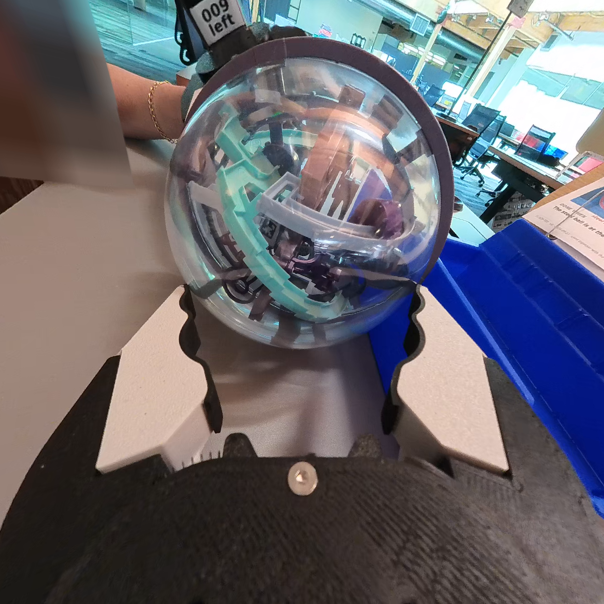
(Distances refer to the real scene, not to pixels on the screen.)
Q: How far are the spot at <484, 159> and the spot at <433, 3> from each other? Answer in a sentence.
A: My estimate is 3303 millimetres.
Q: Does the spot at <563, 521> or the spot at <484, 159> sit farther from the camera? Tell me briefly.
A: the spot at <484, 159>
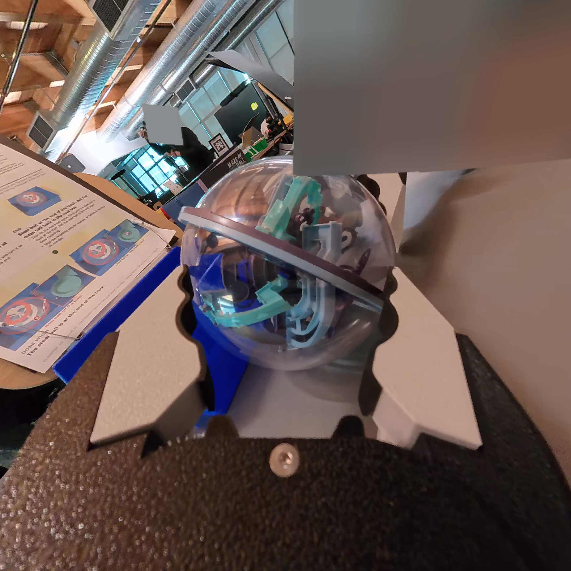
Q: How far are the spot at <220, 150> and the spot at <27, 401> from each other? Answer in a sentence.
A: My estimate is 4134 millimetres.
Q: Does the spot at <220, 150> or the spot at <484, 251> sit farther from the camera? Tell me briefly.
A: the spot at <220, 150>
